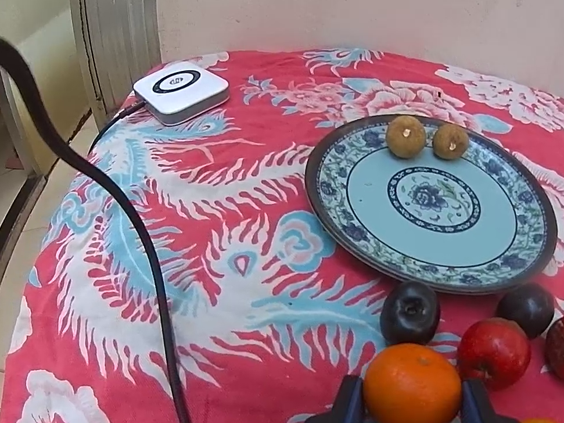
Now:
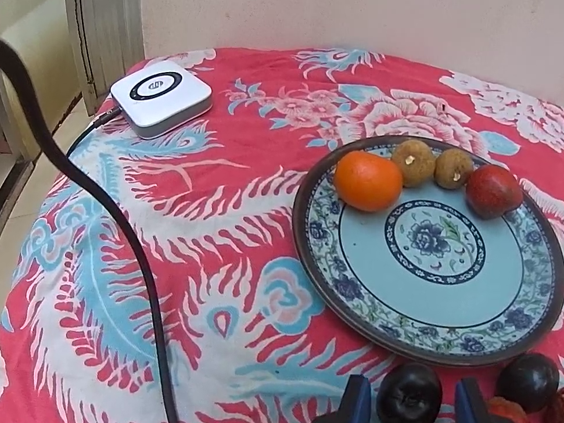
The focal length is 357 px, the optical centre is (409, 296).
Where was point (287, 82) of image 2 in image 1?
[295, 77]
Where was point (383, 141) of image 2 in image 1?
[383, 119]
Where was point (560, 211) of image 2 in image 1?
[552, 179]
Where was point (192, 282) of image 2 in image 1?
[215, 234]
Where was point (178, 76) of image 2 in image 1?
[196, 74]
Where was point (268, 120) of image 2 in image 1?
[280, 108]
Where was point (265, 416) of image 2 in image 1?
[278, 342]
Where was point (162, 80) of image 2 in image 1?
[182, 77]
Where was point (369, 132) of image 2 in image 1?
[372, 114]
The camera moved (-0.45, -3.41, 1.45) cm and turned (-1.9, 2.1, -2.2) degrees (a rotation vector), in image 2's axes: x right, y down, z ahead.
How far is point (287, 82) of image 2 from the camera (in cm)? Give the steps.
In image 1: (295, 77)
Lens distortion: too large to triangulate
Depth by eye: about 23.3 cm
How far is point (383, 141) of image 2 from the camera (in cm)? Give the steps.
In image 1: (383, 119)
Lens distortion: too large to triangulate
Depth by eye: about 20.3 cm
